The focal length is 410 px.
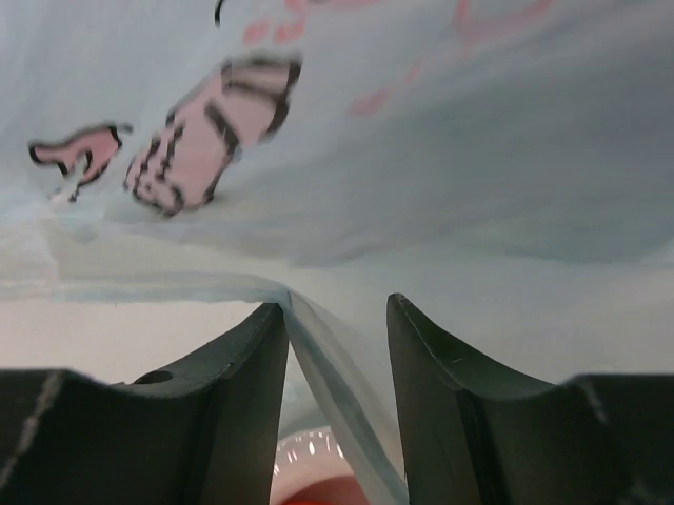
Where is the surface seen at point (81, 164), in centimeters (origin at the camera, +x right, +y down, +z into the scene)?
(-20.8, -6.5, 33.5)

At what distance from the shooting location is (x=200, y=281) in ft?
1.003

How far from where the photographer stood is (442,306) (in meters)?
0.263

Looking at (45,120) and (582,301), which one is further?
(45,120)

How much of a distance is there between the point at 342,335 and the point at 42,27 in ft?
1.158

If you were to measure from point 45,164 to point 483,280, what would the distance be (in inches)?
14.02

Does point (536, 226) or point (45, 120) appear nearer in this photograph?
point (536, 226)

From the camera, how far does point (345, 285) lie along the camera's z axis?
0.926 ft

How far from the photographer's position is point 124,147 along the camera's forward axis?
1.063ft

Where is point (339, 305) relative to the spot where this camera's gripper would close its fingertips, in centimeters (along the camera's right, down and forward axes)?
(0.2, 2.4, 13.3)

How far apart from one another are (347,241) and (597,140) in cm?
16.2

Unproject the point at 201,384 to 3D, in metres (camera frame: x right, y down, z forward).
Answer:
(-0.024, 0.024, 0.071)

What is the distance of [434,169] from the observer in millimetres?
267

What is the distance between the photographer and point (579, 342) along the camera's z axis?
24.4 cm

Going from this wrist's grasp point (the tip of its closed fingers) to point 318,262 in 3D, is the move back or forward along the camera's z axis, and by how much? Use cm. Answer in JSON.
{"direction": "forward", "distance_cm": 13.7}

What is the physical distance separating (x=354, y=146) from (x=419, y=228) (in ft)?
0.227

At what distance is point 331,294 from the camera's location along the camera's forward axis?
28.4cm

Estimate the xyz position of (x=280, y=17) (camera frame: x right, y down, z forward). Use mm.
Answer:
(-41, -159, 290)

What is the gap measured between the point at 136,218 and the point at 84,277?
0.218ft

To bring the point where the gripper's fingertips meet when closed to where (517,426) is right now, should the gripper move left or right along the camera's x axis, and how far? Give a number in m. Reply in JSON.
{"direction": "right", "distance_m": 0.022}

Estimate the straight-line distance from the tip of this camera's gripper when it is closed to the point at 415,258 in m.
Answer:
0.132

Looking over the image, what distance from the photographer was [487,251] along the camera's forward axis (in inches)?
10.16

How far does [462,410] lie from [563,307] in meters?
0.222

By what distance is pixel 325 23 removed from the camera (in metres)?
0.276

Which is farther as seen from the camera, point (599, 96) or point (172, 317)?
point (172, 317)
